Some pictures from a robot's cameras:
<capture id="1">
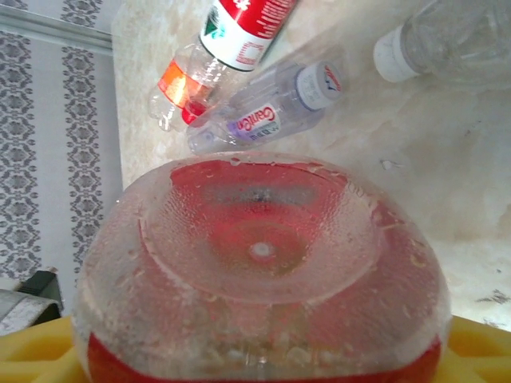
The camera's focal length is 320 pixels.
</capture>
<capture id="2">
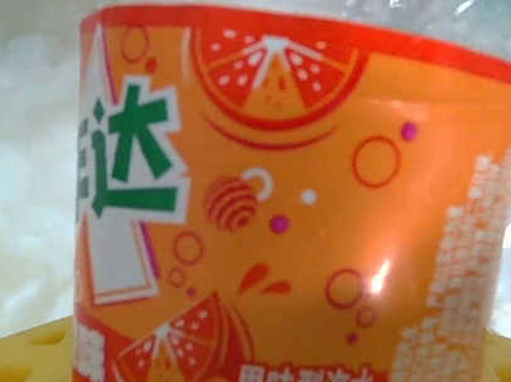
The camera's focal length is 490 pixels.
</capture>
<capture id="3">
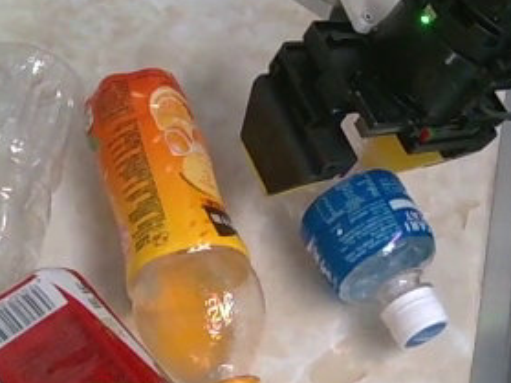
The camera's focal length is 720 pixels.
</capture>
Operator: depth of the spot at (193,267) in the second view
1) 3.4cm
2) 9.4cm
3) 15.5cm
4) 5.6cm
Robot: 4) 5.6cm
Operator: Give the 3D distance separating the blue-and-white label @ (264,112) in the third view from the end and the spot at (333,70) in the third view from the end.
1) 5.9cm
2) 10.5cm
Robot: 1) 5.9cm
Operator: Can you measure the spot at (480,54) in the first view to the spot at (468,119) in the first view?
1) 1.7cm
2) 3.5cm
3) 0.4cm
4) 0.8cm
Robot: 2) 3.5cm
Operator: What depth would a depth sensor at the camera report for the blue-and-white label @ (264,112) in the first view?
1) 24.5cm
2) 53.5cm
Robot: 1) 24.5cm
